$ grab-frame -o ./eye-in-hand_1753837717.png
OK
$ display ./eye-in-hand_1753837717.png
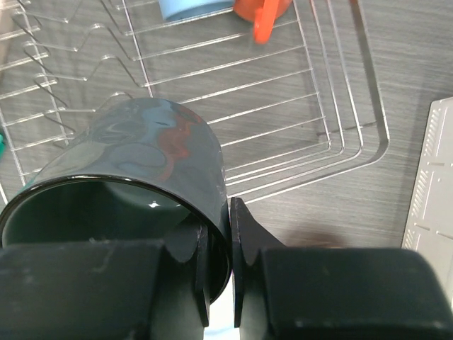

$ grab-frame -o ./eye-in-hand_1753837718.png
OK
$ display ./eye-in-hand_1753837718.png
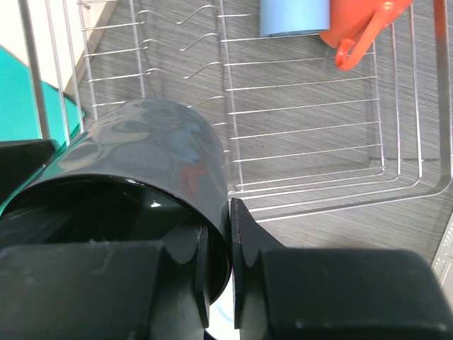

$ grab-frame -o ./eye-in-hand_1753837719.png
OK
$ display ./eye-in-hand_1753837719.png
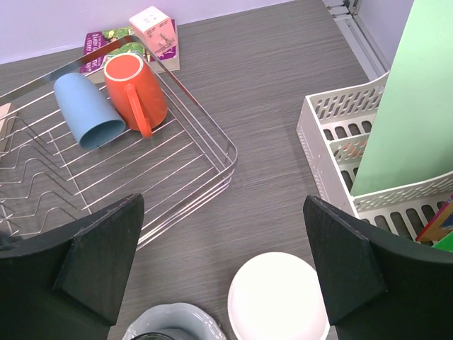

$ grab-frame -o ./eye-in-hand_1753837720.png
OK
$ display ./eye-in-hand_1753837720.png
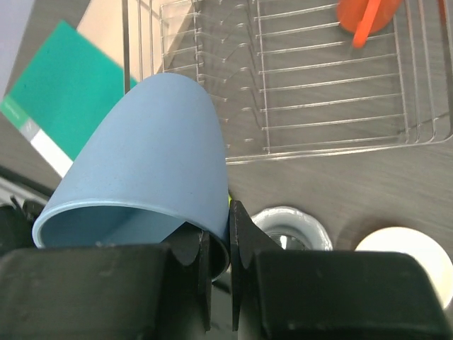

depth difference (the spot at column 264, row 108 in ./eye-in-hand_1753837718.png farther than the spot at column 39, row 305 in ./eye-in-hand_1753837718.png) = 349 millimeters.
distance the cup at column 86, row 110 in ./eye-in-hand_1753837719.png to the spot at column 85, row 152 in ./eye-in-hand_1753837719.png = 116 millimeters.
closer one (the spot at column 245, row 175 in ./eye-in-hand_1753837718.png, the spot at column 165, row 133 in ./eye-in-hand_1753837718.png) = The spot at column 165, row 133 in ./eye-in-hand_1753837718.png.
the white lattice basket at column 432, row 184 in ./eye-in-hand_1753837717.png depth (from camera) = 339 millimeters.
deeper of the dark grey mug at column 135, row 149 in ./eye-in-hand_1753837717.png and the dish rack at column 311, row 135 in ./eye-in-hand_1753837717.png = The dish rack.
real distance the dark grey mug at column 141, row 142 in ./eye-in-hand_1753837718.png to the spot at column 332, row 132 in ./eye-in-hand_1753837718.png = 330 millimeters.
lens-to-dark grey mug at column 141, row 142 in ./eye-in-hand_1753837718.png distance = 111 millimeters.
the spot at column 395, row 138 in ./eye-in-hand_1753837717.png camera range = 363 millimeters.
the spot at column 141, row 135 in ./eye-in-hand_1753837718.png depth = 117 millimeters.
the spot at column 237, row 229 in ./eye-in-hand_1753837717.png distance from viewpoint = 94 millimeters.
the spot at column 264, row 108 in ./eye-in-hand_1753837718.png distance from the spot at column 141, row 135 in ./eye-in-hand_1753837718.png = 285 millimeters.
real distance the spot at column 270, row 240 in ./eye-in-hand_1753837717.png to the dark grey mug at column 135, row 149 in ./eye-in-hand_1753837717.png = 60 millimeters.
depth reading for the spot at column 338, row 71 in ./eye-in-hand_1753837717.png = 355 millimeters.
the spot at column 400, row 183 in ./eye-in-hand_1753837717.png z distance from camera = 368 millimeters.
